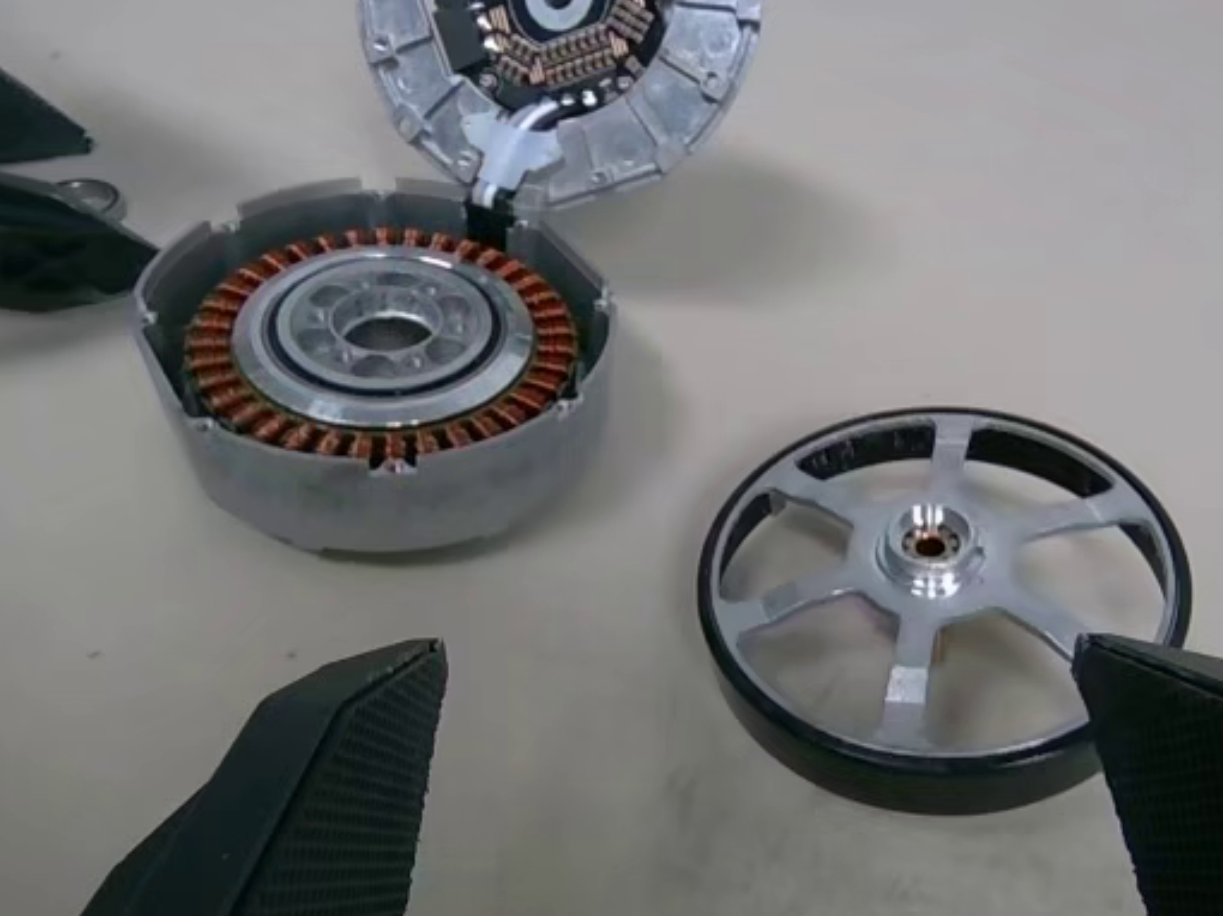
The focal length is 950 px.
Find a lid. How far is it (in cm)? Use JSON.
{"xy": [557, 99], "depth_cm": 20.9}
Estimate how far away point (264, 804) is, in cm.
6.5
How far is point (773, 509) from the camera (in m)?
0.19
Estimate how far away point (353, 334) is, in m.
0.19
